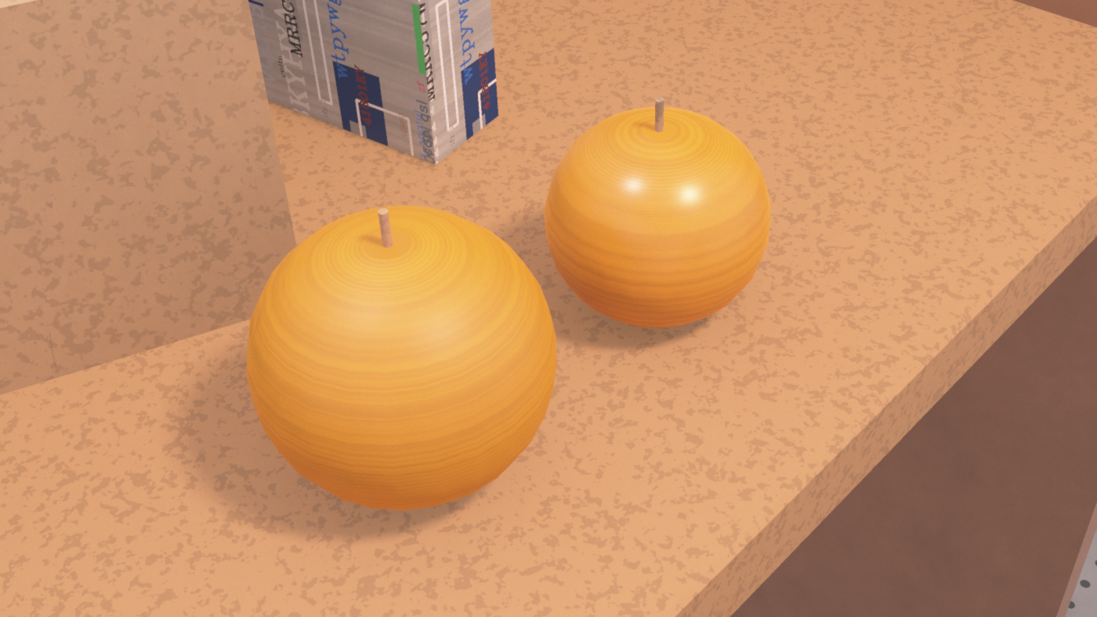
Prompt: Camera distance of the spot at [273, 107]?
Response: 0.521 meters.

Prompt: Camera distance of the spot at [21, 304]?
Response: 0.386 meters.

Prompt: Camera distance of the spot at [737, 396]?
Response: 0.390 meters.

Prompt: Camera distance of the spot at [733, 568]?
Response: 0.351 meters.

Prompt: Camera distance of the spot at [722, 131]?
Response: 0.392 meters.

Prompt: Camera distance of the spot at [704, 157]?
Response: 0.379 meters.

Prompt: Distance, the spot at [1085, 275] to the spot at [722, 131]?
Response: 0.296 meters.

Prompt: Find the depth of the spot at [1085, 275].
Response: 0.612 meters.

